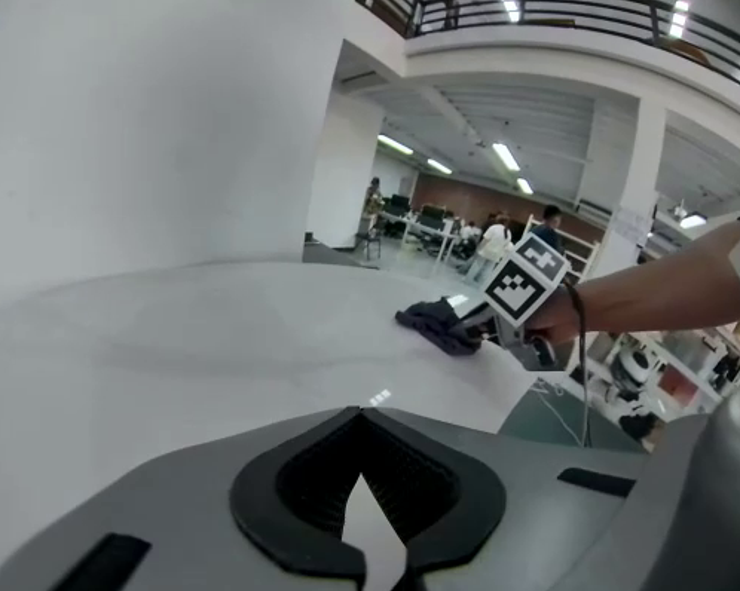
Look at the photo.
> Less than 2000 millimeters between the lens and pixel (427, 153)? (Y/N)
N
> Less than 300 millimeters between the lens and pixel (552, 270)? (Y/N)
Y
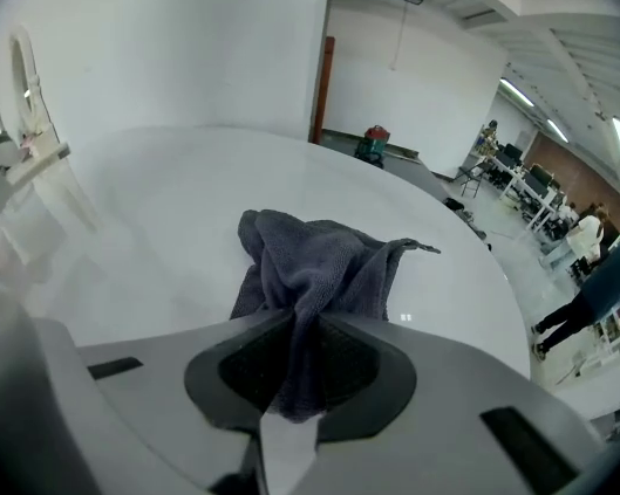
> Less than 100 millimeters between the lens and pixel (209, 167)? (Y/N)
N
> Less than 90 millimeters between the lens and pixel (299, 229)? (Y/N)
N
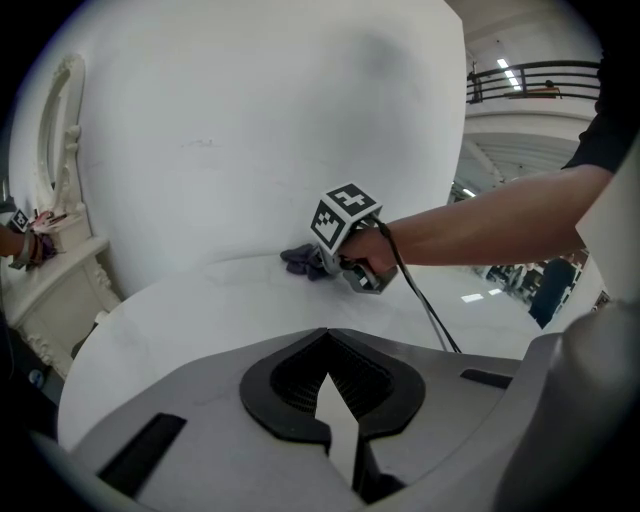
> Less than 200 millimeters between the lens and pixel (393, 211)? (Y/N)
N
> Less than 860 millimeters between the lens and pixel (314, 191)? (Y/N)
Y
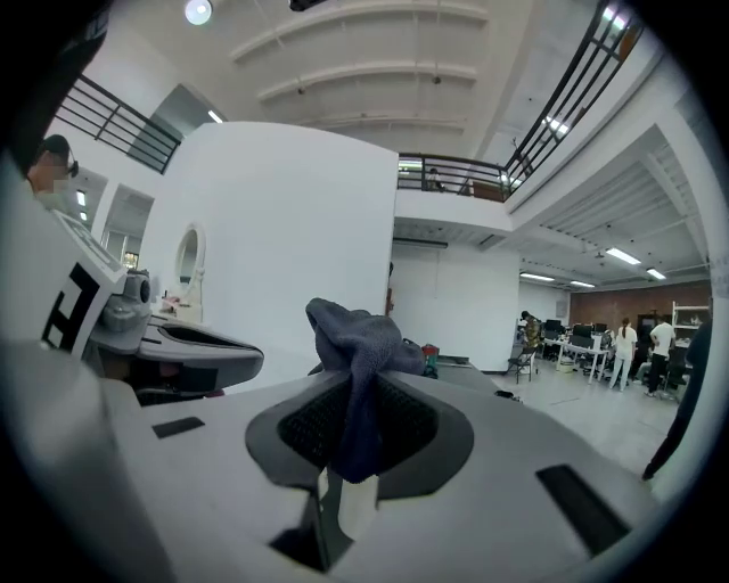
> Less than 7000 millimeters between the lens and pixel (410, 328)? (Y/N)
Y
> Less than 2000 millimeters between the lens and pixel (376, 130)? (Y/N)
N
